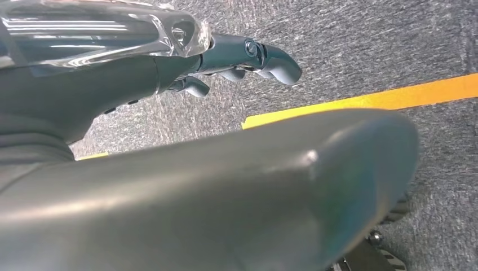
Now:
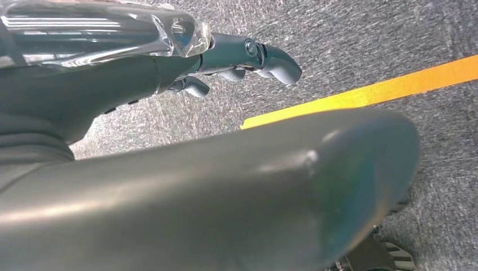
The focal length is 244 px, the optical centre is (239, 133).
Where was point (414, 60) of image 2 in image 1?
[426, 71]
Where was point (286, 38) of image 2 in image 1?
[296, 37]
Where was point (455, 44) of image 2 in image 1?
[470, 58]
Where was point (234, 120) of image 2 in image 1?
[236, 117]
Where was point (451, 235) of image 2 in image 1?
[446, 247]
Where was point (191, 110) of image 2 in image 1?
[191, 104]
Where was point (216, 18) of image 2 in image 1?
[224, 10]
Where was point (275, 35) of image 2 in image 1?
[285, 33]
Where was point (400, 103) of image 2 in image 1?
[408, 113]
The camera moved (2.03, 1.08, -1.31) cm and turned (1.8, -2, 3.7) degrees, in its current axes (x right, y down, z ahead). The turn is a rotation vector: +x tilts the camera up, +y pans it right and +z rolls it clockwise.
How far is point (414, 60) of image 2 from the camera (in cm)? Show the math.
Match in image 1: (426, 71)
Lens distortion: small
With the camera's turn undone = (426, 71) rotated by (-1.8, 2, -3.7) degrees = (434, 65)
Disparity in x = 434 - 414 = 20 px
Pixels from centre = 434 - 239 = 195 px
Depth = (focal length * move right - pixels from centre * move ahead) / disparity = (244 * 2.03 - 195 * (-1.31)) / 20 = (495.32 - (-255.45)) / 20 = 750.77 / 20 = 37.5 cm
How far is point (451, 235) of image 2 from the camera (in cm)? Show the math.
Match in image 1: (446, 247)
Lens distortion: small
With the camera's turn undone = (446, 247) rotated by (-1.8, 2, -3.7) degrees = (472, 246)
Disparity in x = 472 - 451 = 21 px
Pixels from centre = 472 - 239 = 233 px
Depth = (focal length * move right - pixels from centre * move ahead) / disparity = (244 * 2.03 - 233 * (-1.31)) / 21 = (495.32 - (-305.23)) / 21 = 800.55 / 21 = 38.1 cm
